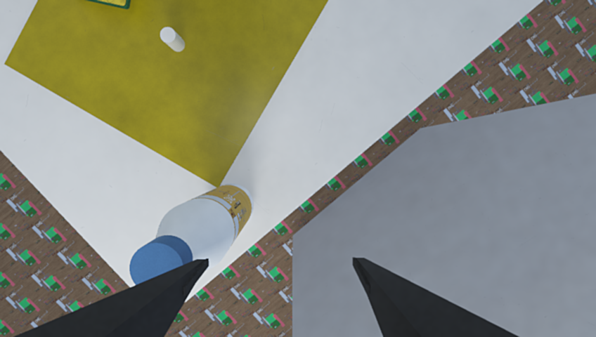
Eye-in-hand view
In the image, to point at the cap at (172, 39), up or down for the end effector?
up
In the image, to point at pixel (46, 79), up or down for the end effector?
up
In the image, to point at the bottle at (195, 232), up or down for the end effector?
up
